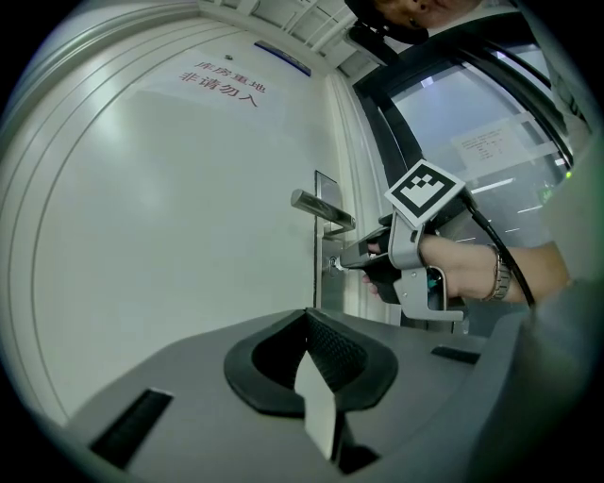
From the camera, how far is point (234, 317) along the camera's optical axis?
0.502ft

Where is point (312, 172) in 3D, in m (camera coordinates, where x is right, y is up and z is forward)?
(0.019, 0.146, 0.286)

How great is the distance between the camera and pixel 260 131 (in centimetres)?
22.4

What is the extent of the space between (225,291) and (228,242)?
6.1 centimetres

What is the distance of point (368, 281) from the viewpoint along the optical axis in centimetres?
19.9

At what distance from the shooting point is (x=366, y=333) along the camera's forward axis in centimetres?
6.6

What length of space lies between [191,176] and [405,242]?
256 mm

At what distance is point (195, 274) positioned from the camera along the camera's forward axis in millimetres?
138

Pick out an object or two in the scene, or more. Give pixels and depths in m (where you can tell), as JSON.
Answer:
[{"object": "red-lettered sign", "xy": [223, 82]}, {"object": "handle", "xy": [321, 208], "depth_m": 0.185}, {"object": "paper notice", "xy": [492, 145]}]

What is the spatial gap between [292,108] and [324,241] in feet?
1.175

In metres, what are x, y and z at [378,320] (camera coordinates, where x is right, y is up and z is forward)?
(0.167, -0.178, 0.271)

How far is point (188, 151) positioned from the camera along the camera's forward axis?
0.477ft

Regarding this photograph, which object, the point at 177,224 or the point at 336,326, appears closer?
the point at 336,326

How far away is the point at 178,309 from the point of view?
4.63 inches

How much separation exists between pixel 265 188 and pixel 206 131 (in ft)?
0.442

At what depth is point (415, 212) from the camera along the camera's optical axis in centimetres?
11.2

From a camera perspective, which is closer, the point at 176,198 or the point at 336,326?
the point at 336,326

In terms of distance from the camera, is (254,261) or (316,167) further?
(316,167)
